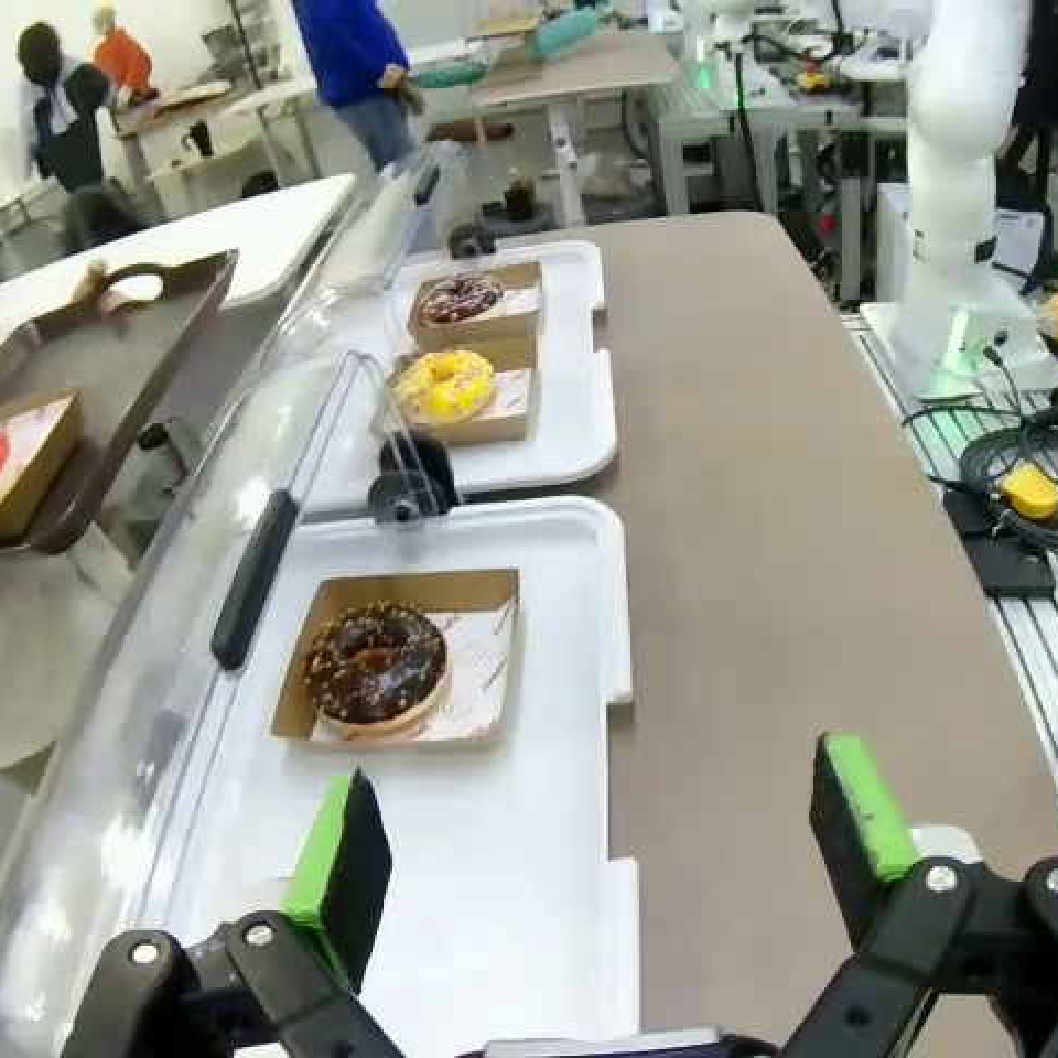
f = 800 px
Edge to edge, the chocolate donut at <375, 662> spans 89 mm.
